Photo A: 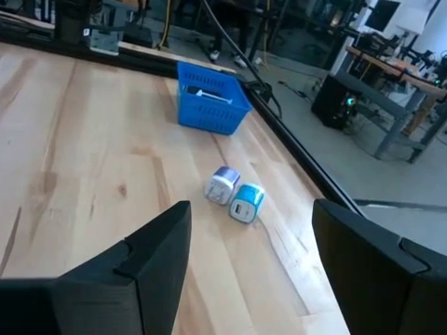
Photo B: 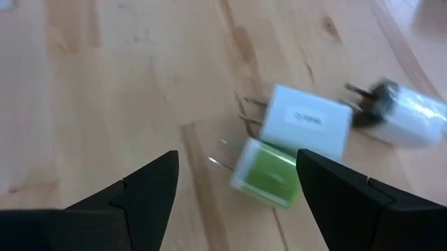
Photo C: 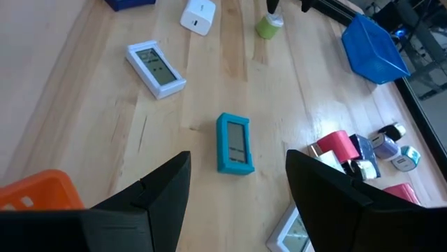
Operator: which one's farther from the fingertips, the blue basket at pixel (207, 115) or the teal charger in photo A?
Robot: blue basket
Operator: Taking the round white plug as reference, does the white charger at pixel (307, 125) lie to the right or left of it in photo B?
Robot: left
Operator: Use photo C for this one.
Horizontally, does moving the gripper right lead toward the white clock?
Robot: no
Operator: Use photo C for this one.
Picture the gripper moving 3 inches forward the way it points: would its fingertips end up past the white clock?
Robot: no
